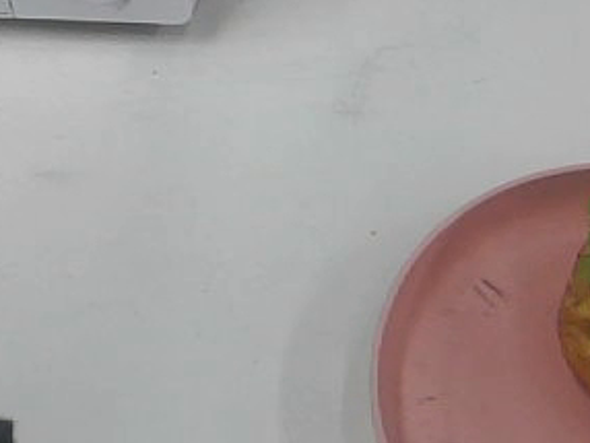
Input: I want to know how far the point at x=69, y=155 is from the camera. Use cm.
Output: 49.3 centimeters.
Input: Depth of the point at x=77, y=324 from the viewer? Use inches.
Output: 17.0 inches.
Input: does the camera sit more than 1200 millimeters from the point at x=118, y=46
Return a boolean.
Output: False
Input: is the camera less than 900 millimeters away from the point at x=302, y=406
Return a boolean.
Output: True
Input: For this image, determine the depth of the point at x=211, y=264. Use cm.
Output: 44.8 centimeters.
